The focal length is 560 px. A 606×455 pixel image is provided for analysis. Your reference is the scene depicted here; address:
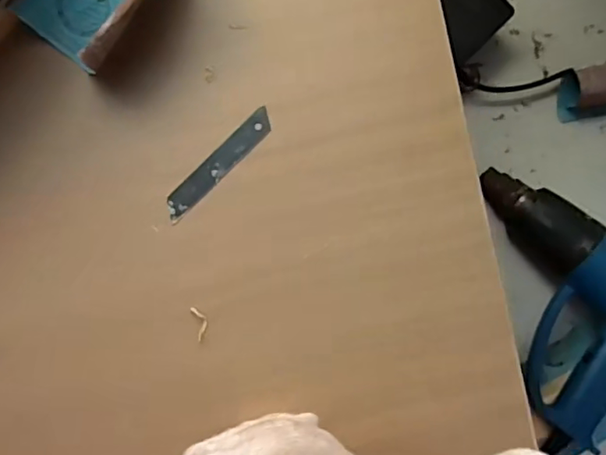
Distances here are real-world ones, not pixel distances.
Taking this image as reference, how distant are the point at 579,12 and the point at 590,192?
19.7cm

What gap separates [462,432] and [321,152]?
9.13 inches

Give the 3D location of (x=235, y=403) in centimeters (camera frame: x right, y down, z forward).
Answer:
(-5.1, 13.0, 40.9)

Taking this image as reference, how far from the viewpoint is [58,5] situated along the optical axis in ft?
1.234

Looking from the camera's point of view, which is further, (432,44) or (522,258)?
(522,258)

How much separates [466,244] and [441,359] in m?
0.087

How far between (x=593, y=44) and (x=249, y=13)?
16.86 inches

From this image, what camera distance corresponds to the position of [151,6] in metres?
0.393

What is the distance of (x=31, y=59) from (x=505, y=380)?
0.410 metres

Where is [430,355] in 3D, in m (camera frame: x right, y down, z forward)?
(0.095, 0.096, 0.428)

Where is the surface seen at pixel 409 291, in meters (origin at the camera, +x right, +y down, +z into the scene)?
(0.079, 0.048, 0.430)

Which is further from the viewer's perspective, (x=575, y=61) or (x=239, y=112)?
(x=575, y=61)

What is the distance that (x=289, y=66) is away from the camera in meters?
0.406

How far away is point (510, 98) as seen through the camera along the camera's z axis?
2.081 ft

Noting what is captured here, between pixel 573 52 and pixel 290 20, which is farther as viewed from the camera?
pixel 573 52

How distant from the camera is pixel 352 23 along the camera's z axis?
412mm

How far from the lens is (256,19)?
403 millimetres

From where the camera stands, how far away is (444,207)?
42.5 cm

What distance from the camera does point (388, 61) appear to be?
0.415 m

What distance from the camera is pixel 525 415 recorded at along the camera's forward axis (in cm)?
42.8

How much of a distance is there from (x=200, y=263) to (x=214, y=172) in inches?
2.61
